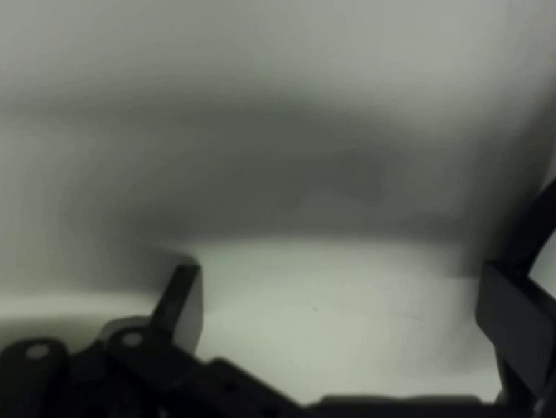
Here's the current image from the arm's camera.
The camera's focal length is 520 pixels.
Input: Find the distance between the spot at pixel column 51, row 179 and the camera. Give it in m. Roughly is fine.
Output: The depth of the spot at pixel column 51, row 179 is 0.13 m.
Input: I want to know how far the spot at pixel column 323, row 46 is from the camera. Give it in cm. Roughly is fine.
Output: In camera coordinates, the spot at pixel column 323, row 46 has a depth of 13 cm.
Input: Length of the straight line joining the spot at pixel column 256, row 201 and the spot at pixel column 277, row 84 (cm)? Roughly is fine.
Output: The straight-line distance between the spot at pixel column 256, row 201 and the spot at pixel column 277, row 84 is 3 cm.
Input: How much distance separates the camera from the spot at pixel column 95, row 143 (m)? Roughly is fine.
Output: The camera sees the spot at pixel column 95, row 143 at a depth of 0.13 m.
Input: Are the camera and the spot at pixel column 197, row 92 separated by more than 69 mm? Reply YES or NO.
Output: YES.
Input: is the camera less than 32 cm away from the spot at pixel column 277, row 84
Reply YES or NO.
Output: YES.
